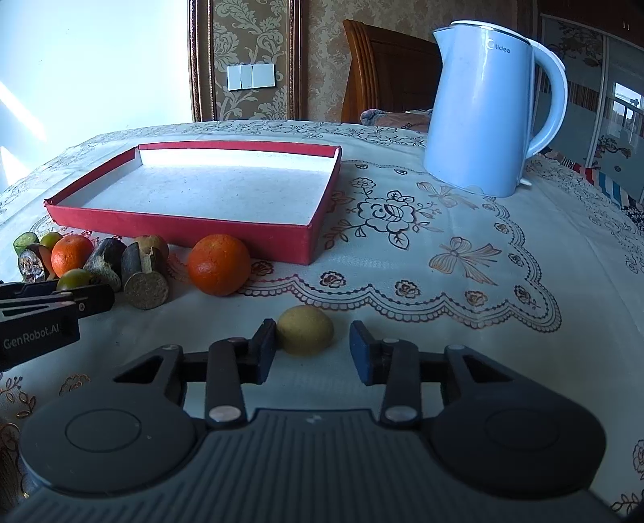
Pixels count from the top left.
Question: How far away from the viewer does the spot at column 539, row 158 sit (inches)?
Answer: 22.3 in.

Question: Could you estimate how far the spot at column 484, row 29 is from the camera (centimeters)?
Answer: It's 24.2 cm away.

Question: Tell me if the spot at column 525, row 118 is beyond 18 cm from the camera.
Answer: Yep.

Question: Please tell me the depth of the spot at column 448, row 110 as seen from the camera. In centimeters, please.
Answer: 33.6 cm or so.

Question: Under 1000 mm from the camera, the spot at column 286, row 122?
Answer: Yep.

